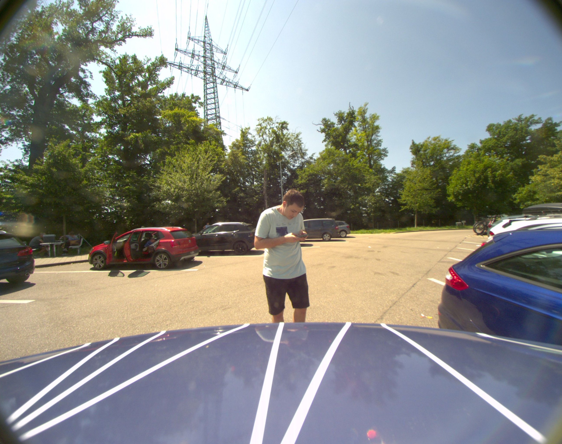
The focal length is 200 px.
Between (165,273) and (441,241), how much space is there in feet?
54.6

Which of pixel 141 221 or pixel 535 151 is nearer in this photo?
pixel 141 221

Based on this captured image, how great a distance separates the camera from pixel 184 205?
56.1ft

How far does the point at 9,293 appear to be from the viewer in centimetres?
524

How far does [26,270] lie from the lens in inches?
213

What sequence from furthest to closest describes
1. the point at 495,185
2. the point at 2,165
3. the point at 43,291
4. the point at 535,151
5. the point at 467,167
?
the point at 535,151, the point at 467,167, the point at 495,185, the point at 2,165, the point at 43,291

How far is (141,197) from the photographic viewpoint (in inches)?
809

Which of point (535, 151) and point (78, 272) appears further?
point (535, 151)

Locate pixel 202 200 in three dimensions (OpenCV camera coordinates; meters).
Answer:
(-6.24, -1.85, 15.44)

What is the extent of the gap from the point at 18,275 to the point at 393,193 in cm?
3936

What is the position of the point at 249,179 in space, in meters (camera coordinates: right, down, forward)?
(-4.74, -6.52, 29.06)

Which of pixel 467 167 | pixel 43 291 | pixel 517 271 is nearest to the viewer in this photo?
pixel 517 271

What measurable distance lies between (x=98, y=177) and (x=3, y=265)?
10232 mm

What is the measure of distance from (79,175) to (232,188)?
13.3 meters

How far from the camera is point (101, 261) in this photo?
23.1ft

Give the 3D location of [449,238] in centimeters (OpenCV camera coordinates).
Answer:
(1322, 110, 1556)

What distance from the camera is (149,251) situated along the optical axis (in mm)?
7080

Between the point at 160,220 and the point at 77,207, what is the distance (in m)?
8.40

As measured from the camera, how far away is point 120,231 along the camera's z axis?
1925 cm

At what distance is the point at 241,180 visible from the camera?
24741 millimetres

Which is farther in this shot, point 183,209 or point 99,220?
point 99,220

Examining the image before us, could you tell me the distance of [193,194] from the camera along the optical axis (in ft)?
53.0

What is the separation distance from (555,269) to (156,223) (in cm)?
2511
